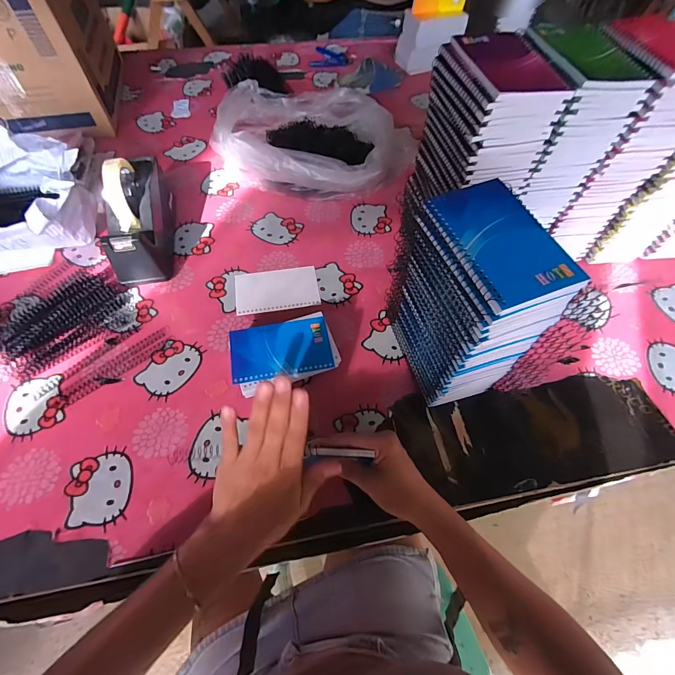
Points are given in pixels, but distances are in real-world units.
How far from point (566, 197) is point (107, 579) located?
2.385ft

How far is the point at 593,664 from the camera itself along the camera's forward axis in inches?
12.61

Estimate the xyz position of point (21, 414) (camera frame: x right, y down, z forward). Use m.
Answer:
(-0.411, 0.100, 0.460)

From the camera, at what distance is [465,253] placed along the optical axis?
292 millimetres

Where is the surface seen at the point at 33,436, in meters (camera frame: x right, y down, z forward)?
(-0.385, 0.124, 0.447)

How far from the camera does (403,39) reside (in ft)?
3.065

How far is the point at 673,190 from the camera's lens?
484 millimetres

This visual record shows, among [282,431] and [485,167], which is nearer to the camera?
[282,431]

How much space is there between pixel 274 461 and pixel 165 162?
694 millimetres

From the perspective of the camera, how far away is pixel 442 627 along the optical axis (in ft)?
1.634

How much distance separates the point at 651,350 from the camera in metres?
0.529

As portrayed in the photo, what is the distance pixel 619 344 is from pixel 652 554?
46.60 inches

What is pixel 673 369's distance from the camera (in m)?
0.514

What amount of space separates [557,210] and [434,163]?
0.642ft

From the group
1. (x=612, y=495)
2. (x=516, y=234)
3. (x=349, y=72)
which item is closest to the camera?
(x=516, y=234)

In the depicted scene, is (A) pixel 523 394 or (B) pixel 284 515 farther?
(A) pixel 523 394

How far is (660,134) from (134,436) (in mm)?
735

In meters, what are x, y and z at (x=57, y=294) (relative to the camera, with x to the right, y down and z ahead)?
(-0.417, -0.065, 0.527)

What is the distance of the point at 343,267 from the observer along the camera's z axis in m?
0.594

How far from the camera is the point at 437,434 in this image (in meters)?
0.458

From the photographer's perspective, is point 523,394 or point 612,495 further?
point 612,495

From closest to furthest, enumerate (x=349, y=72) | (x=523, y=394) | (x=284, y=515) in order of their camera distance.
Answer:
(x=284, y=515) → (x=523, y=394) → (x=349, y=72)

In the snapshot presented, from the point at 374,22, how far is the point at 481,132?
3.186ft
